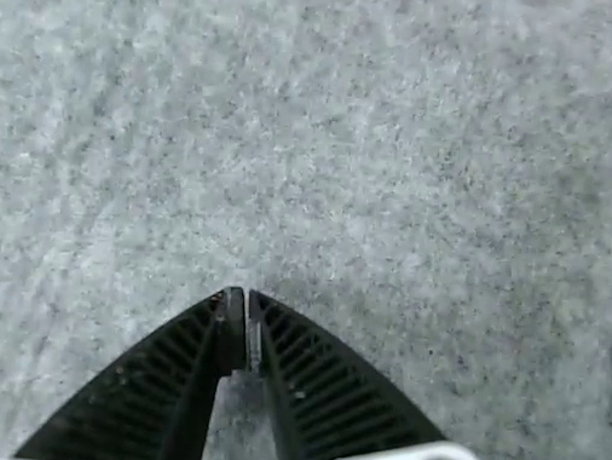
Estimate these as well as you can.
What's the depth to the spot at (538,79), in cm? Answer in JSON. -> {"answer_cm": 15.0}
In three-dimensional space, how far apart are the spot at (538,79) and the spot at (508,27), in cm? Answer in JSON. -> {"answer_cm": 1.6}
Give the depth of the spot at (340,306) relative to the camera. (Unit: cm) Answer in JSON. -> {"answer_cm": 13.6}
The spot at (399,276) is how far from the camera, in cm? Answer in JSON. -> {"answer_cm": 13.9}
The spot at (454,196) from the spot at (571,285), distance, in cm? Answer in JSON. -> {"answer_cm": 3.5}
Straight-line distance, the spot at (340,306) to the spot at (169,57), in cm? Answer in JSON. -> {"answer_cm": 7.8}
